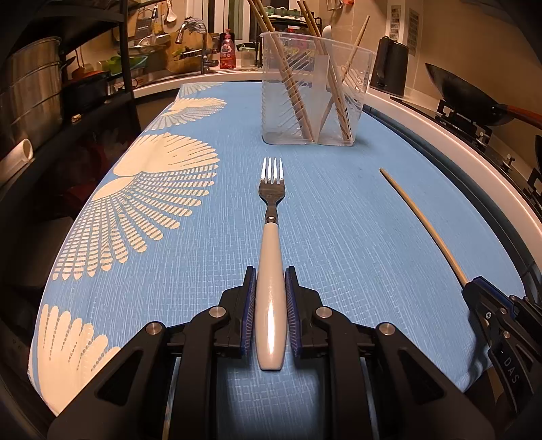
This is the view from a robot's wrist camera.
Tell me how far it is between pixel 422,276 and pixel 223,371.
A. 8.7 cm
B. 26.8 cm
C. 15.3 cm
-> C
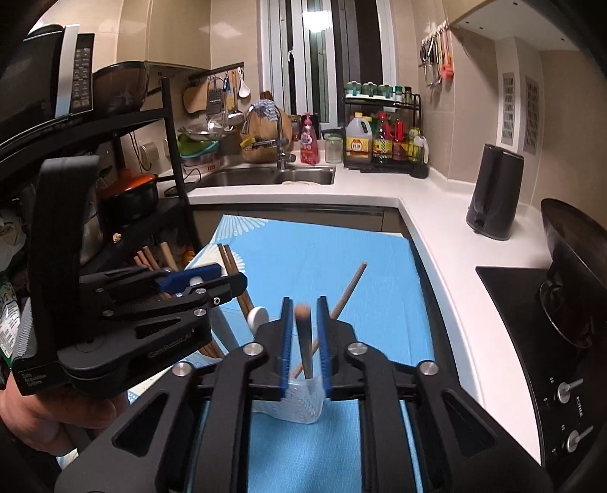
Tell me how far it is between pixel 267,65 and pixel 182,128.
A. 30.8 cm
B. 15.2 cm
C. 7.5 cm
D. 62.3 cm
-> D
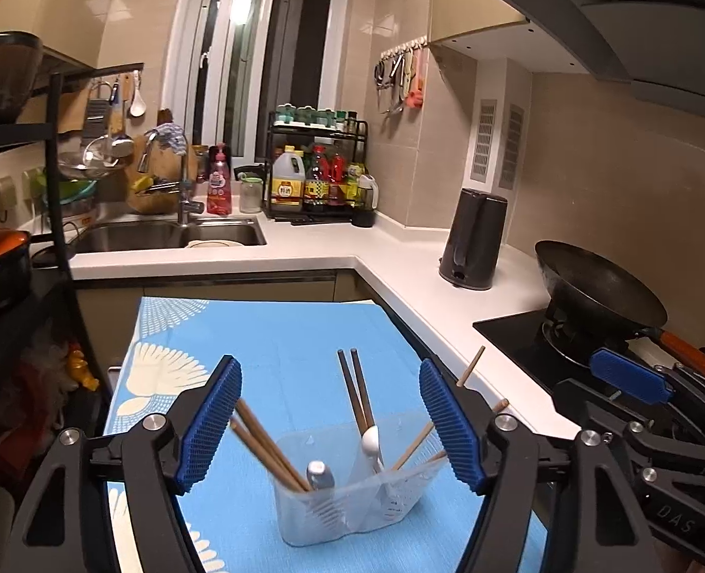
Tell me how far it is between pixel 326,7 and pixel 173,236.
A. 123.6 cm
B. 214.1 cm
C. 370.7 cm
-> A
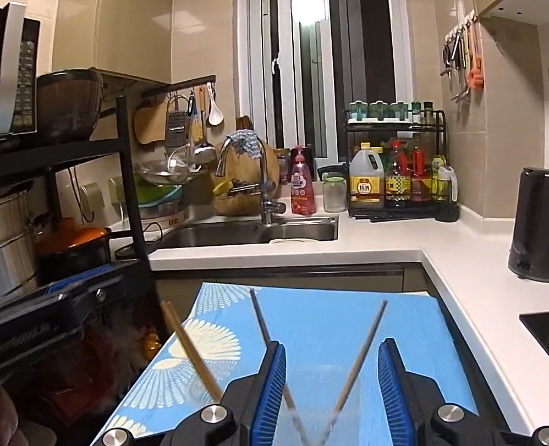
Tell me how far it is between pixel 297,223 and pixel 412,14.
A. 107.6 cm
B. 52.2 cm
-> A
